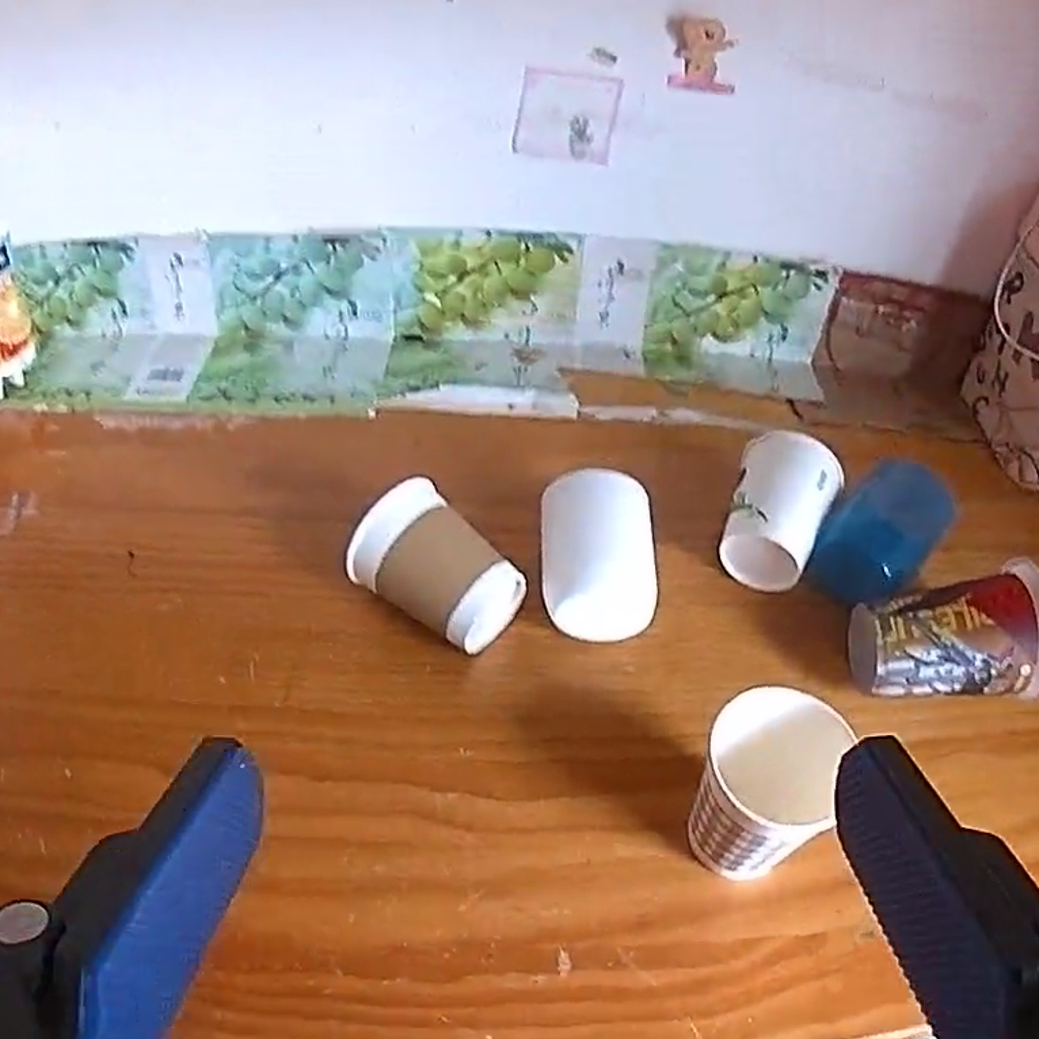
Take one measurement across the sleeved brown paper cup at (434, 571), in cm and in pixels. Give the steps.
Actual span ≈ 6.1 cm
Edge pixels: (397, 608), (475, 531)
Span in pixels = √((475 − 397)² + (608 − 531)²) = 110 px
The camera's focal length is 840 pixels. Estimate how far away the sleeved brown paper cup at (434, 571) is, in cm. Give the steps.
Depth = focal length × actual span ÷ span in pixels = 840 × 6.1 ÷ 110 = 46.6 cm
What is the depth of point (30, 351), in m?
0.605
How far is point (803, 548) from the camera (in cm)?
49.5
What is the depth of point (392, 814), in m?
0.396
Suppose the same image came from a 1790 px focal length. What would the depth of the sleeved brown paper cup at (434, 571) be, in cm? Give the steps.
Depth = focal length × actual span ÷ span in pixels = 1790 × 6.1 ÷ 110 = 99.3 cm
